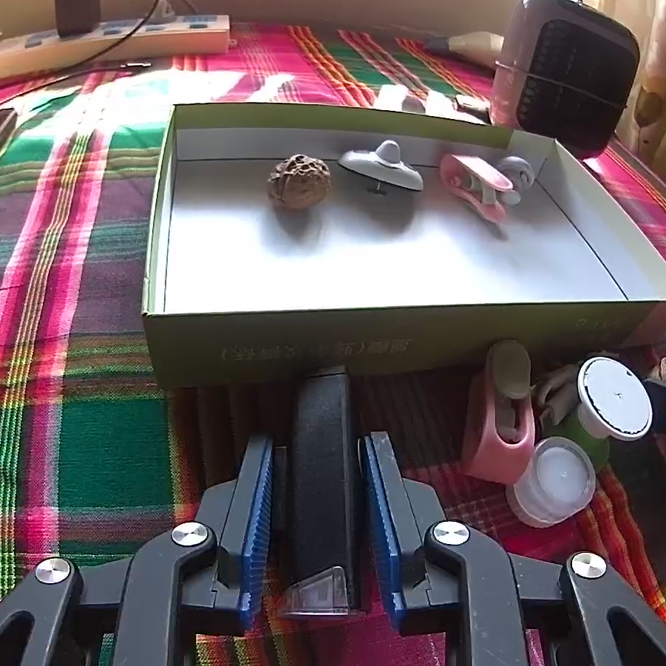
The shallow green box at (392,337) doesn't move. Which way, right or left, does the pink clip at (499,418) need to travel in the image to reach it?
left
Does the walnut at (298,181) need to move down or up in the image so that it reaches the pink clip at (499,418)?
down
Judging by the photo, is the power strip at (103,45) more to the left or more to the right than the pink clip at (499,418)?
left
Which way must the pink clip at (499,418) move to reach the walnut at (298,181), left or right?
left
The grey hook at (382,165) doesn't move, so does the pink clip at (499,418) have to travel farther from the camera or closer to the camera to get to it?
farther
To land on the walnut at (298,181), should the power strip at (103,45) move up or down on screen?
down
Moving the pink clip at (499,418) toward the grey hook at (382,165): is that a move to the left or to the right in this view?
left
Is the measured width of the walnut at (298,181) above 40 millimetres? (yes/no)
no
